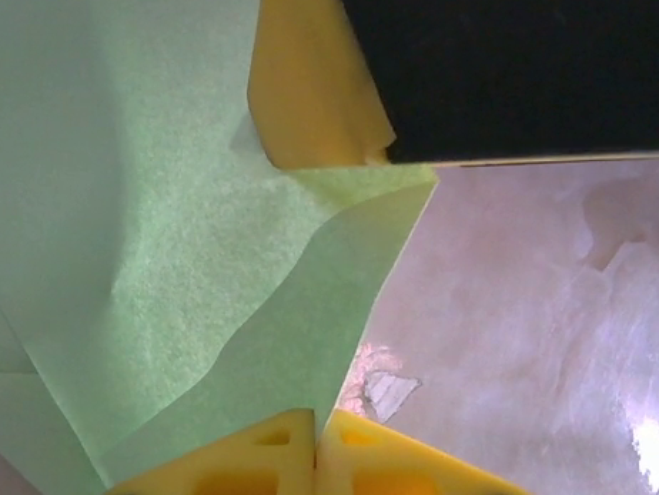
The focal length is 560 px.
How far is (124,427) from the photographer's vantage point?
0.402ft

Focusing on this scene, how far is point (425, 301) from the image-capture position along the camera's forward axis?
0.16 metres

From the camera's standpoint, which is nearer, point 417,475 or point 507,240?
point 417,475

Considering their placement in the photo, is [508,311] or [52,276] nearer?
[52,276]

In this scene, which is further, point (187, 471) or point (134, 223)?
point (134, 223)

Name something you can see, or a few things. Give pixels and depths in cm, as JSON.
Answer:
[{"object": "sheet", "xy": [149, 244], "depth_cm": 13.0}]

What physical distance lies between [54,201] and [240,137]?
0.05 m

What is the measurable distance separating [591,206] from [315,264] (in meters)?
0.11

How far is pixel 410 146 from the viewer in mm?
64

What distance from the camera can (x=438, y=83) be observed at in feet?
0.20

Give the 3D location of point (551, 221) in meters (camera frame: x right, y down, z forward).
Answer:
(0.074, -0.009, 0.189)

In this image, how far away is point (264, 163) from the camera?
0.15 m

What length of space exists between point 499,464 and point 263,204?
10.2cm

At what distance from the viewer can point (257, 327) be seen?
139 mm

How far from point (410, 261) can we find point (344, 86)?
0.10 metres

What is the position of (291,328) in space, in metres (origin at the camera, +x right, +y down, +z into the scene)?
(-0.010, 0.021, 0.143)

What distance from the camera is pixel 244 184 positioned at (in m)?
0.14

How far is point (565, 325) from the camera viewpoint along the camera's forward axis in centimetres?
18.5
